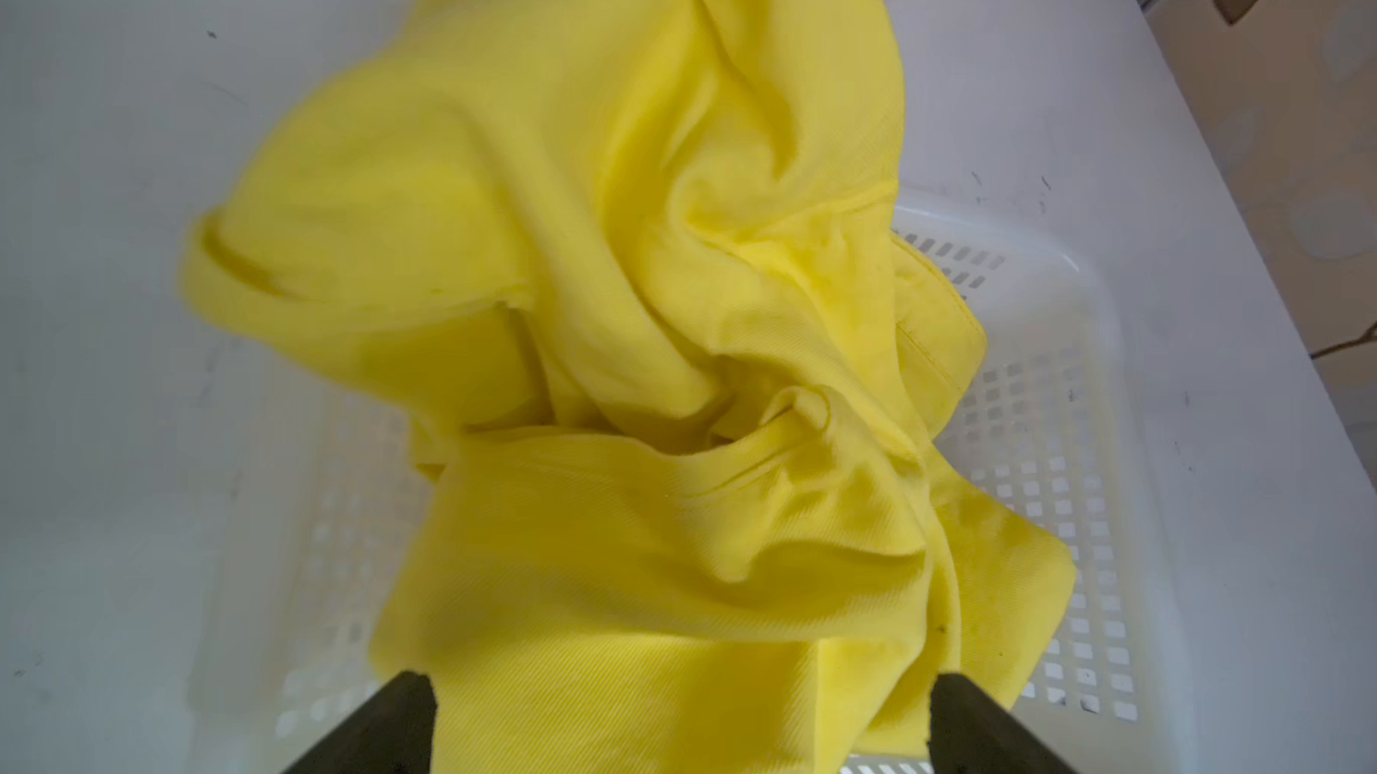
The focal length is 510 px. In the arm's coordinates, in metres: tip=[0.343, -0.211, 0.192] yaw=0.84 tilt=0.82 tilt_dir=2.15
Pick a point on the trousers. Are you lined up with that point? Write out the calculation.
Trousers: pixel (650, 401)
Spot straight below the gripper: (628, 658)
Error right in the picture ~ 0.008 m
Error up in the picture ~ 0.081 m
Picture right, in the arm's axes = (cos(yaw), sin(yaw)) = (cos(0.84), sin(0.84)) = (0.667, 0.745)
Picture up, in the arm's axes = (-sin(yaw), cos(yaw)) = (-0.745, 0.667)
Move = error right * picture right + error up * picture up = 0.008 * (0.667, 0.745) + 0.081 * (-0.745, 0.667) = (-0.055, 0.060) m
Target = tip + move = (0.343, -0.211) + (-0.055, 0.060) = (0.288, -0.151) m
Length of the move = sqrt((-0.055)**2 + 0.060**2) = 0.081 m
Lined up (within 0.02 m)? 0.081 >= 0.02, so no
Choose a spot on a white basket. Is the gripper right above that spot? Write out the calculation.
White basket: pixel (1059, 448)
Spot straight below the gripper: (628, 658)
Error right in the picture ~ 0.229 m
Error up in the picture ~ 0.082 m
Picture right, in the arm's axes = (cos(yaw), sin(yaw)) = (cos(0.84), sin(0.84)) = (0.667, 0.745)
Picture up, in the arm's axes = (-sin(yaw), cos(yaw)) = (-0.745, 0.667)
Move = error right * picture right + error up * picture up = 0.229 * (0.667, 0.745) + 0.082 * (-0.745, 0.667) = (0.092, 0.225) m
Target = tip + move = (0.343, -0.211) + (0.092, 0.225) = (0.435, 0.014) m
Length of the move = sqrt(0.092**2 + 0.225**2) = 0.243 m
Lined up (within 0.02 m)? 0.243 >= 0.02, so no
